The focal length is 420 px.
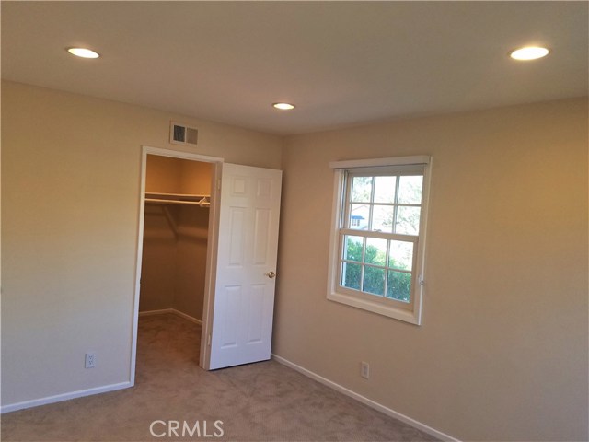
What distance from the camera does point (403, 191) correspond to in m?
3.33

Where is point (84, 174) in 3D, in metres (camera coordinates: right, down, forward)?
(-1.60, -0.35, 3.19)

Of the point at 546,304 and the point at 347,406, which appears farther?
the point at 347,406

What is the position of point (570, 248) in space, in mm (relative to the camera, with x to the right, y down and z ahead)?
(1608, 158, 2439)

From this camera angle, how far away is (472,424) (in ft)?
9.22

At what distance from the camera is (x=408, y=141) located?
3273mm

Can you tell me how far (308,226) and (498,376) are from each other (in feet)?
6.72

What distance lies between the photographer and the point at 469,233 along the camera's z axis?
113 inches

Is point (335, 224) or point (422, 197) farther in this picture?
point (335, 224)

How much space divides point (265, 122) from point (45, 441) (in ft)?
9.36

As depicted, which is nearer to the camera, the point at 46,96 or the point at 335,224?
the point at 46,96

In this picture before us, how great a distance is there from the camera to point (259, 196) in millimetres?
4133

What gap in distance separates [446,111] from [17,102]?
300cm

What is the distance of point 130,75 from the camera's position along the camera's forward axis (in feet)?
8.53

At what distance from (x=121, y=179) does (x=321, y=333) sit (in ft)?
7.28

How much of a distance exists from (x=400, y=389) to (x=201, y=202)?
303 centimetres

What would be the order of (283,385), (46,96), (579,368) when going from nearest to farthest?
1. (579,368)
2. (46,96)
3. (283,385)

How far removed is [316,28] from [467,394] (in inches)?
99.0

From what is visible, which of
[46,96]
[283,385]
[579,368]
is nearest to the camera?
[579,368]

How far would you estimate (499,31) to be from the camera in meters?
1.68

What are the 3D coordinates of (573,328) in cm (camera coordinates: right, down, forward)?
(161, 62, 241)

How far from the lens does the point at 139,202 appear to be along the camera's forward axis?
3457 mm

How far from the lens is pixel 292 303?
424 cm
